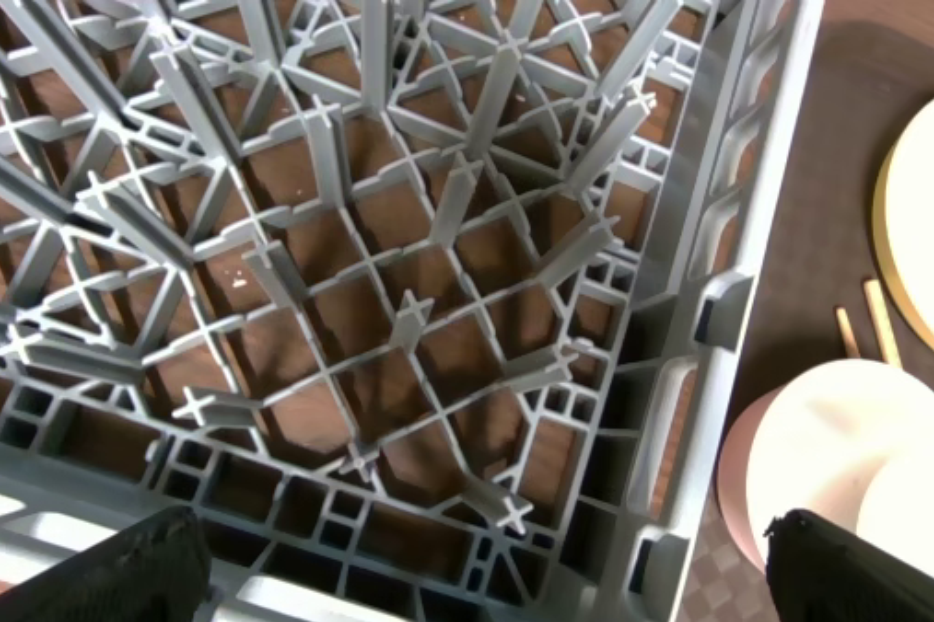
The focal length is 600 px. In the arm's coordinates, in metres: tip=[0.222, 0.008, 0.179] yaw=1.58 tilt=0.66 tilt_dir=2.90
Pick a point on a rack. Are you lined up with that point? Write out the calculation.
Rack: at (350, 276)
Spot straight below the gripper: (402, 474)
Gap right in the image ≈ -0.027 m
Gap up in the image ≈ 0.091 m
Image right, in the arm's axes = (cos(yaw), sin(yaw)) = (cos(1.58), sin(1.58)) = (-0.009, 1.000)
Image up, in the arm's axes = (-sin(yaw), cos(yaw)) = (-1.000, -0.009)
Move = gap right * image right + gap up * image up = -0.027 * (-0.009, 1.000) + 0.091 * (-1.000, -0.009) = (-0.091, -0.028) m
Target = tip + move = (0.222, 0.008) + (-0.091, -0.028) = (0.131, -0.020) m
Length of the move = sqrt((-0.091)^2 + (-0.028)^2) = 0.095 m
Lined up (within 0.02 m)? 0.095 >= 0.02, so no
